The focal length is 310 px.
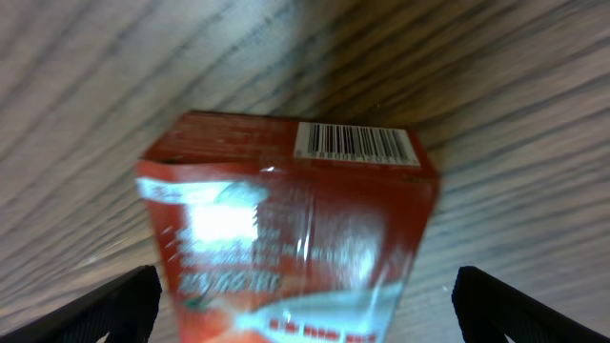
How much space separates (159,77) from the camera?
89 mm

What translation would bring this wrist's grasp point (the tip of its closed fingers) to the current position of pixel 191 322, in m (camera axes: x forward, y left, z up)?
(0.004, 0.036, -0.014)

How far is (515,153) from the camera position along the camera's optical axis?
0.09 m

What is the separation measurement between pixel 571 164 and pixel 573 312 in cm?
7.5

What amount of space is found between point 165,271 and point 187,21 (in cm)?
6.9

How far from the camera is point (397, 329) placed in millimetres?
140

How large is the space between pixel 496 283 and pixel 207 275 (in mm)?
76

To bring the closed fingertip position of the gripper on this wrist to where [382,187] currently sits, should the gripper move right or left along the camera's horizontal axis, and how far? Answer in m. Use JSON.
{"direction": "right", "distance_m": 0.019}

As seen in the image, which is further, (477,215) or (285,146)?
(477,215)

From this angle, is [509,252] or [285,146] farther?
[509,252]

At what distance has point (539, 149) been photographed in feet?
0.30

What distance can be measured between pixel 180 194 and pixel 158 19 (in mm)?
48

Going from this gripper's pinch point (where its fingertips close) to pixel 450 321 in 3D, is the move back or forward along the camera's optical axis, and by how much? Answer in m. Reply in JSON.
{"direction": "forward", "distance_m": 0.040}

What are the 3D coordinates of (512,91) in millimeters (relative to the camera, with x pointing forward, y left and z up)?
(84, -57, 21)

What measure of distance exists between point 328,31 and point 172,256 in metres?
0.07

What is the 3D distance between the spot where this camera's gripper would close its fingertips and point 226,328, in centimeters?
3.0

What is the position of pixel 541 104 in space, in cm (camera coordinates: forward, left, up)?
(8.5, -6.6, 1.8)

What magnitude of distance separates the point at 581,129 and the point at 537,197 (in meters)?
0.02

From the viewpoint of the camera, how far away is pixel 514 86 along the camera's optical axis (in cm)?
8.3

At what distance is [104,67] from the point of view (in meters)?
0.09

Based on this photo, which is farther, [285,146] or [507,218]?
[507,218]

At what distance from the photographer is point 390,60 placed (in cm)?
8.2

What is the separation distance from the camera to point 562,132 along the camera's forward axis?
88 mm

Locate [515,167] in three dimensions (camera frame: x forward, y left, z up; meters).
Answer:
(0.095, -0.066, 0.001)

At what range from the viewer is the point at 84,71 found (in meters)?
0.09
